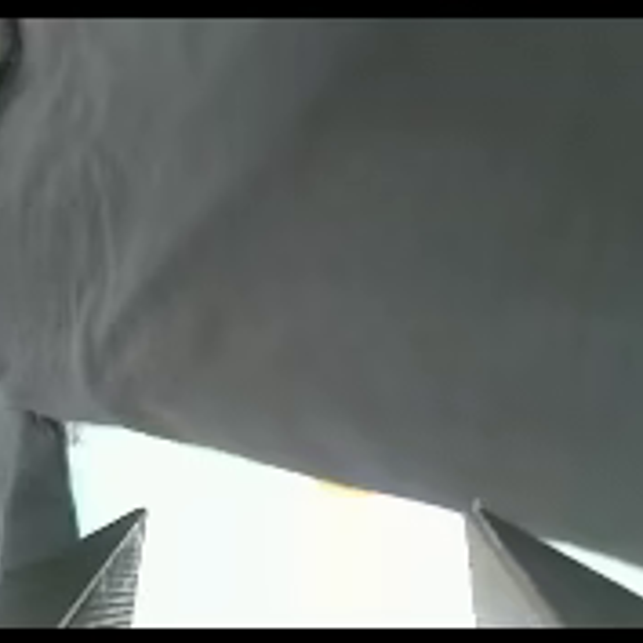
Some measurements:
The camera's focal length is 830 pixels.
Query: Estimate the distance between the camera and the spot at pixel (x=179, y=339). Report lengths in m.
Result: 0.374 meters
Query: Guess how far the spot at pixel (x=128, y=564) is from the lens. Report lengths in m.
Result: 0.175 meters
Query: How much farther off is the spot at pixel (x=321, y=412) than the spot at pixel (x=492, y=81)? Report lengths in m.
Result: 0.068 meters
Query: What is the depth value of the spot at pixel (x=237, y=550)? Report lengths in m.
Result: 0.376 meters
